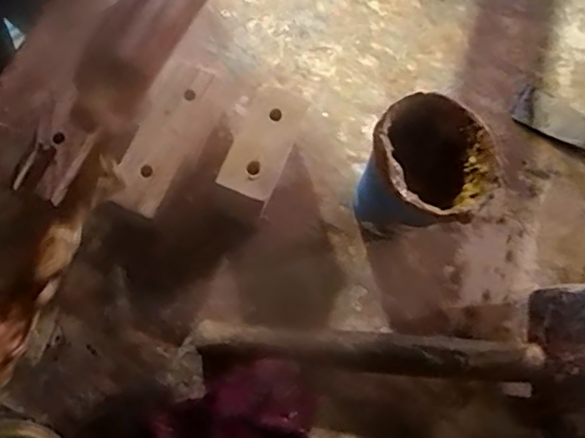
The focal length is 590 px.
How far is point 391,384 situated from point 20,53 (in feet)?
1.384

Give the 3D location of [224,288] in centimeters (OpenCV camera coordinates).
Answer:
(-5.6, 5.6, 47.9)

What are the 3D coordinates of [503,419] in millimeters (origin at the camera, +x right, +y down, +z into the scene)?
(163, 156, 487)

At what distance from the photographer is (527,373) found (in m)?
0.452

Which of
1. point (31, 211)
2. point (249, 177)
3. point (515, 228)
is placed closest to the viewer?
point (249, 177)

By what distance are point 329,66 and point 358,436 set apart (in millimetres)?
317

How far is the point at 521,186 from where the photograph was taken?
1.758 feet

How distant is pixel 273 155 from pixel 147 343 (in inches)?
6.93

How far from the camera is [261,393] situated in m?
0.412

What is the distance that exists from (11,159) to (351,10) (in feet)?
1.121

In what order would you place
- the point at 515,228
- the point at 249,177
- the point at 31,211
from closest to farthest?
the point at 249,177 < the point at 31,211 < the point at 515,228

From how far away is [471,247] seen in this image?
519 millimetres

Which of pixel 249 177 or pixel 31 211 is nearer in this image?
pixel 249 177

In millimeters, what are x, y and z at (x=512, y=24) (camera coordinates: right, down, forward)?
(214, -191, 584)

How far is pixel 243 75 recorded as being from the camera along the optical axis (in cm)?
53.0

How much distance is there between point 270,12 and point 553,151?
0.289m

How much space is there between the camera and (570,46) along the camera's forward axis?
0.583 metres

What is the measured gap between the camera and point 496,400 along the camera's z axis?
490 mm

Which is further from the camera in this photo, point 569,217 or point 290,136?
point 569,217

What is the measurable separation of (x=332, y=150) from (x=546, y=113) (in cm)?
19.7

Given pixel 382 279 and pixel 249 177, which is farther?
pixel 382 279

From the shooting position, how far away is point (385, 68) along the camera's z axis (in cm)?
55.0

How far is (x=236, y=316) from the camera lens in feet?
1.553
